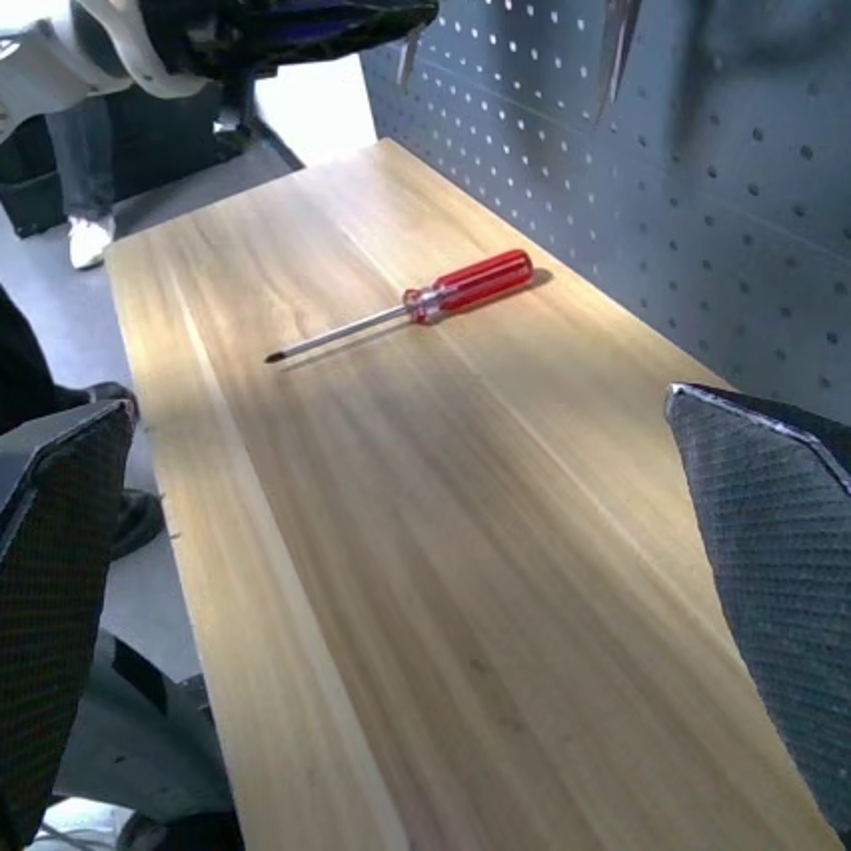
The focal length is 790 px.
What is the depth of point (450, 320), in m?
0.505
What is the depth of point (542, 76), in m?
0.477
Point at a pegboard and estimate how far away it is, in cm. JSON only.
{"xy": [770, 196], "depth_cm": 33.8}
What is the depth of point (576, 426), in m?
0.403
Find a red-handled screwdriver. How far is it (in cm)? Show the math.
Pixel: (486, 280)
Edges: (273, 363), (530, 262)
Apparent size = √((530 − 273)² + (363 − 262)²) = 276 px
Actual size ≈ 17.9 cm
Distance from the camera = focal length × actual size / apparent size = 790 × 17.9 / 276 = 51.2 cm
